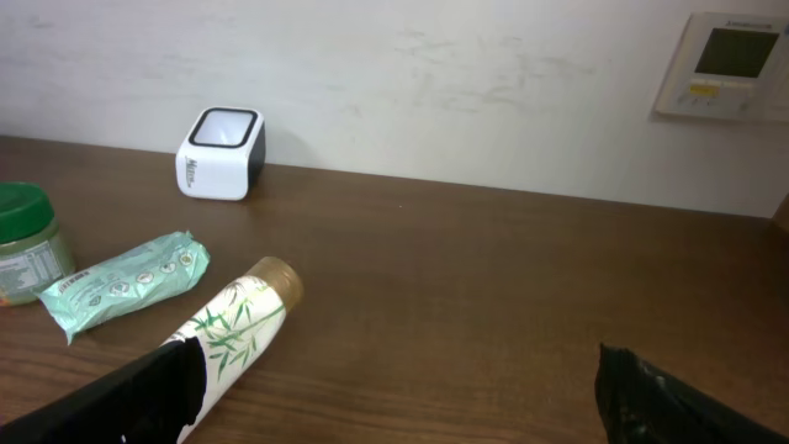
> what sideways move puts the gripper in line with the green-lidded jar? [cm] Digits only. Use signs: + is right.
-29
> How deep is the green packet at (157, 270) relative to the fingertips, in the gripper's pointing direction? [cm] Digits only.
21
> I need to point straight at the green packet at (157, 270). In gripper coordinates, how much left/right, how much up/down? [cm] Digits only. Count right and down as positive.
-20, 11
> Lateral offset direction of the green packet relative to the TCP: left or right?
left
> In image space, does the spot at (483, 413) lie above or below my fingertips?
below
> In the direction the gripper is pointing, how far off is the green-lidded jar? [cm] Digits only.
20
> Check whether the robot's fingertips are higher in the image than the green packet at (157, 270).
no
